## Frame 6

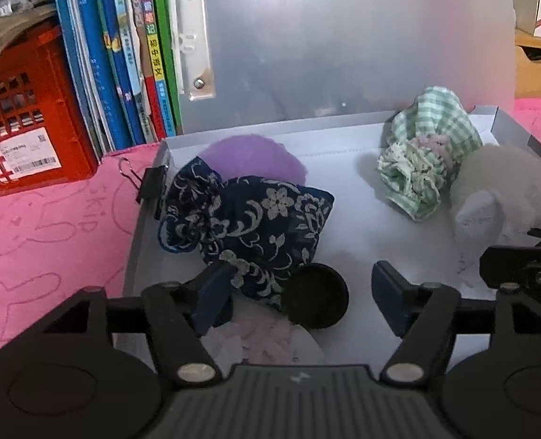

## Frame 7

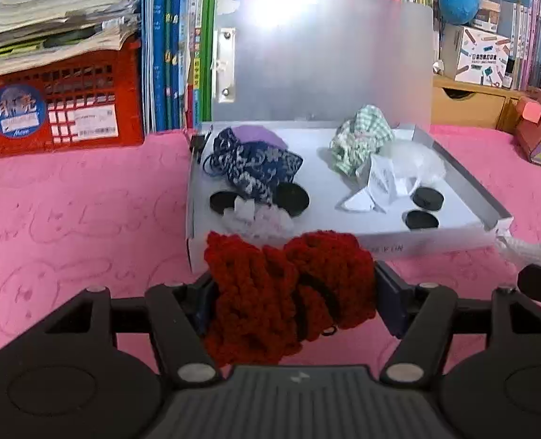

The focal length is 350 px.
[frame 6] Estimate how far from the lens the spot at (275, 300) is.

The depth is 179 mm.

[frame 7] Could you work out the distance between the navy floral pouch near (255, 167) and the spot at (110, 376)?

About 299 mm.

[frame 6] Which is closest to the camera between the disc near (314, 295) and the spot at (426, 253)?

Going with the disc near (314, 295).

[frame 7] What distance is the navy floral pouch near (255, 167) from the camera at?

The camera is 346 mm from the navy floral pouch near (255, 167).

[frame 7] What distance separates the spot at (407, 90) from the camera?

Close to 458 mm.

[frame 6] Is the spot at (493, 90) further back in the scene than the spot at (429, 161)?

yes

